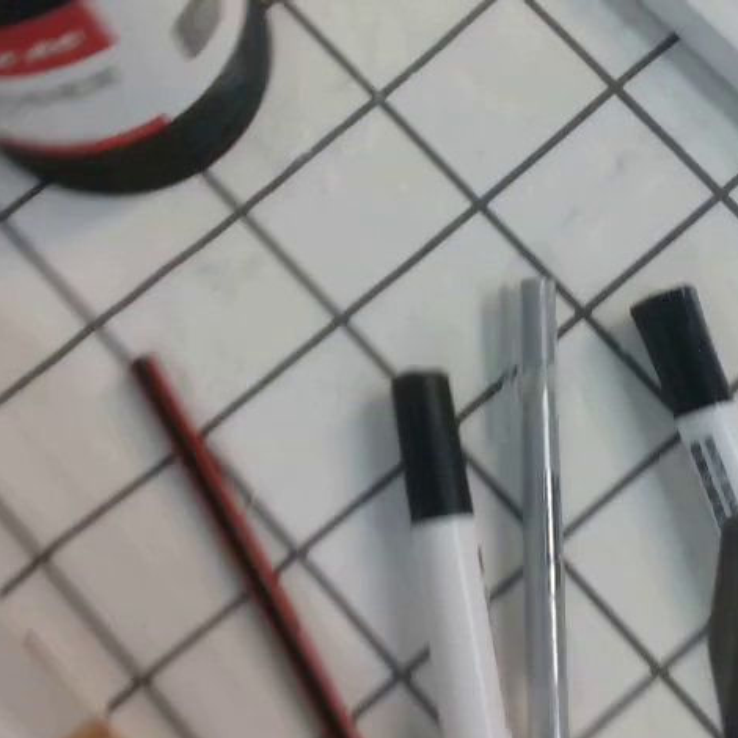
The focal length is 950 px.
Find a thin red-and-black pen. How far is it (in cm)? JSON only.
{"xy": [275, 616], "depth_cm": 22.9}
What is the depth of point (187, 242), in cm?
24.8
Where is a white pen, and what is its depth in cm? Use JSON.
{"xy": [669, 317], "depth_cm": 23.1}
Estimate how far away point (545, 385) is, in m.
0.238
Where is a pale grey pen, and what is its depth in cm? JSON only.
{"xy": [536, 294], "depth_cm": 23.8}
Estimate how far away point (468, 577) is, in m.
0.222
